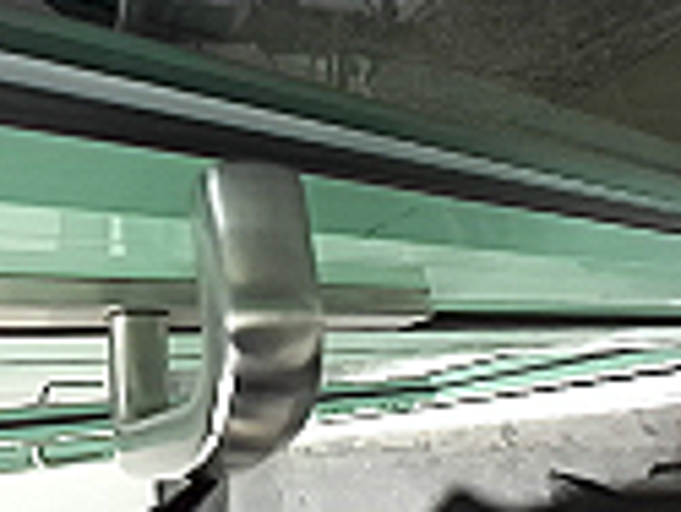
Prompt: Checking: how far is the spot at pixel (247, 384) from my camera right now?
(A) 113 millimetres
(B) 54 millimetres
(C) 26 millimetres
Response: A

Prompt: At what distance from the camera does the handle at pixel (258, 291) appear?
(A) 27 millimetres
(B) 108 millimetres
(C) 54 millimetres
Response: B

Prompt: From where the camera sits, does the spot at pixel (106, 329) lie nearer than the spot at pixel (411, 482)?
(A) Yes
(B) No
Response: A

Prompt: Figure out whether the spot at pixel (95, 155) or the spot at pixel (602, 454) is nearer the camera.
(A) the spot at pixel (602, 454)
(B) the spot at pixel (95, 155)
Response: B

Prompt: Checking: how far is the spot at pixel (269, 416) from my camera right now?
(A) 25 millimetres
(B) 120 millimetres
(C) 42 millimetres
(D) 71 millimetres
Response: B

